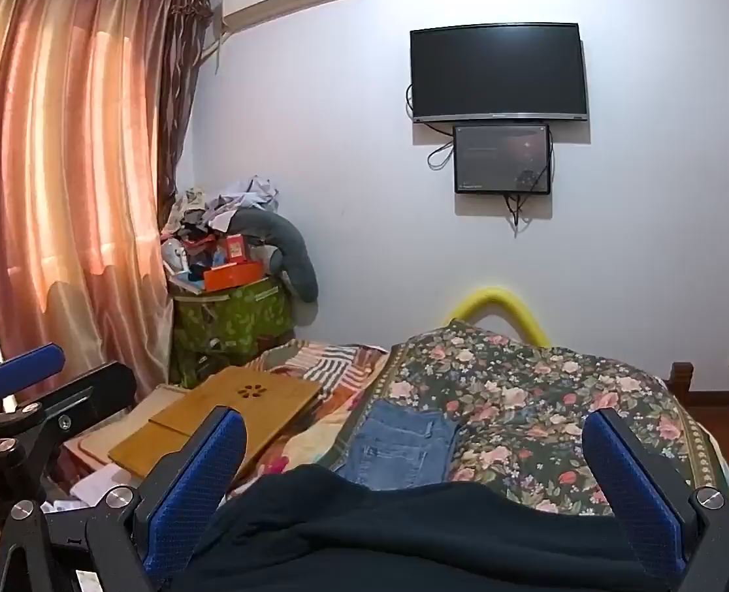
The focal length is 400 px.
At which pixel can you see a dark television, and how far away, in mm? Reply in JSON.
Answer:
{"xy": [500, 71], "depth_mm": 1407}

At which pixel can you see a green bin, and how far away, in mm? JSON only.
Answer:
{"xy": [232, 322], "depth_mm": 1708}

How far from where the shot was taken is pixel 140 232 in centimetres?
172.5

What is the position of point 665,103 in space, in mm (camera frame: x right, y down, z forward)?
(1237, -836, 1204)

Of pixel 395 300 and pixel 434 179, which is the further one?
pixel 395 300

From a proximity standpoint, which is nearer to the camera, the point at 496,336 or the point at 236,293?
the point at 496,336

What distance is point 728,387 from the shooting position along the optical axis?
53.16 inches

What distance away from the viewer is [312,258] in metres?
2.023

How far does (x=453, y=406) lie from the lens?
0.842m

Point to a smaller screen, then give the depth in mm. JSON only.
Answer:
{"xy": [503, 159], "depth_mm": 1490}

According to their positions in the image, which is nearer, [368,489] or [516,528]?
[516,528]

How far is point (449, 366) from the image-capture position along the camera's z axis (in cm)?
93.1

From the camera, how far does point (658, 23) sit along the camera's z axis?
1099mm

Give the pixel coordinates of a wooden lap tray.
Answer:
(245, 403)

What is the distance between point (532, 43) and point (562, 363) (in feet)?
4.295

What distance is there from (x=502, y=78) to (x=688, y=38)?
0.942 meters

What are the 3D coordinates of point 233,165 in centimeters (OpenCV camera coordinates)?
(-74.1, -71.9, 208.2)

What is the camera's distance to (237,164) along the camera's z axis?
6.788 feet

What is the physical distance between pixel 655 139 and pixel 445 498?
5.384ft

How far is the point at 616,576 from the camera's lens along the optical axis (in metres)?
0.291

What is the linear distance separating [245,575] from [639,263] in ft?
5.738

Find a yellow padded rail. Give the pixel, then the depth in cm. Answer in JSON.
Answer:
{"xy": [502, 300], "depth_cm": 168.4}
